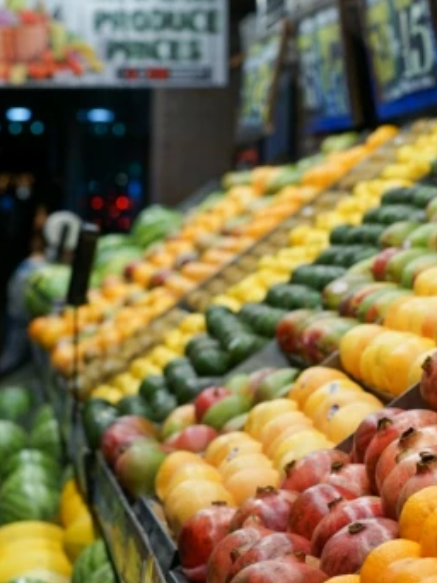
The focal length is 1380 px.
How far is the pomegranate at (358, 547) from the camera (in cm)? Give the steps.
Endpoints: (326, 576), (388, 518)
Physical size ≈ 14.4 cm
Apparent size = sqrt((388 - 326)^2 + (576 - 518)^2) = 85 px
Distance from the camera = focal length * physical size / apparent size = 1380 * 14.4 / 85 = 233.8 cm
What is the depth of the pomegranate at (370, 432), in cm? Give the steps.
Endpoints: (398, 408), (352, 461)
Physical size ≈ 14.6 cm
Apparent size = sqrt((398 - 352)^2 + (461 - 408)^2) = 70 px
Distance from the camera = focal length * physical size / apparent size = 1380 * 14.6 / 70 = 287.8 cm
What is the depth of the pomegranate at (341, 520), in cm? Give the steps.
Endpoints: (310, 545), (379, 498)
Physical size ≈ 15.1 cm
Apparent size = sqrt((379 - 310)^2 + (545 - 498)^2) = 83 px
Distance from the camera = focal length * physical size / apparent size = 1380 * 15.1 / 83 = 251.1 cm
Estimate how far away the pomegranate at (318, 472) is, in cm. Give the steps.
Endpoints: (282, 487), (348, 456)
Physical size ≈ 15.5 cm
Apparent size = sqrt((348 - 282)^2 + (487 - 456)^2) = 73 px
Distance from the camera = focal length * physical size / apparent size = 1380 * 15.5 / 73 = 293.0 cm
